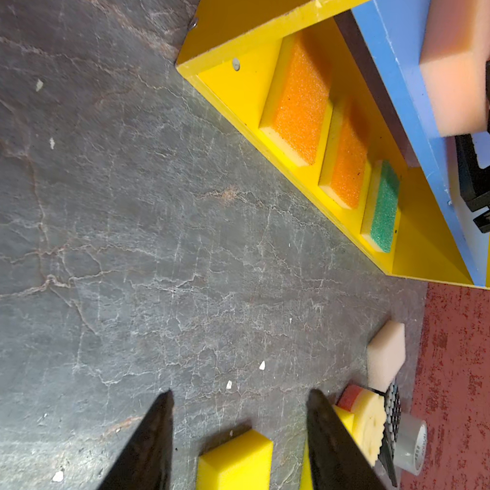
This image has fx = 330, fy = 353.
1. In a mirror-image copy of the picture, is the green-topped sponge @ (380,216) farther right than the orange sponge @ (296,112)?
no
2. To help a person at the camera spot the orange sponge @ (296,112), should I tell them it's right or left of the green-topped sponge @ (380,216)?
left
